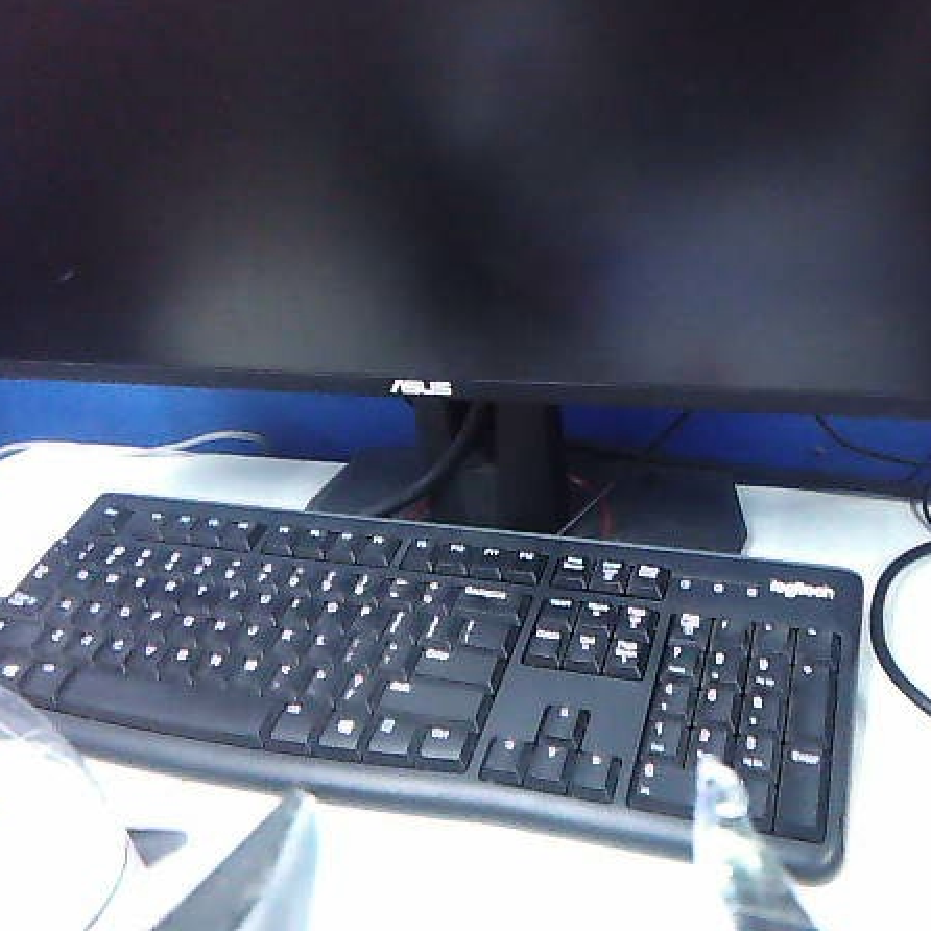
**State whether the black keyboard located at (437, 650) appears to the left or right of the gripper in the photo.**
left

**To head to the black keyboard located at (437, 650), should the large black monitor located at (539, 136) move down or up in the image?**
down

